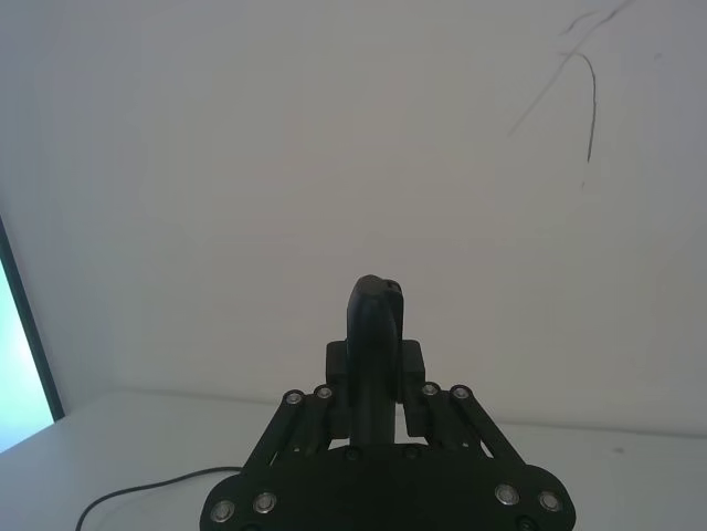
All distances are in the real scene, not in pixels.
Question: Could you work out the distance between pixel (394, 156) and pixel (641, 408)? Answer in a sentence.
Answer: I'd say 404 mm.

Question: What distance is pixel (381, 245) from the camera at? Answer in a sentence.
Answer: The depth is 527 mm.

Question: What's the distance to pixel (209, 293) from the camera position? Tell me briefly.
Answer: About 624 mm.

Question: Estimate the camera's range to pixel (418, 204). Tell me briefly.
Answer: 503 mm.

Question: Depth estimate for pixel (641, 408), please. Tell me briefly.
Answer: 494 mm or so.

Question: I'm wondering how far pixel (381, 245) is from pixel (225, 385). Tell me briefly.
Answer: Close to 346 mm.

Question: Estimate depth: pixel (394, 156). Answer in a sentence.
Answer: Pixel (394, 156) sits about 499 mm away.

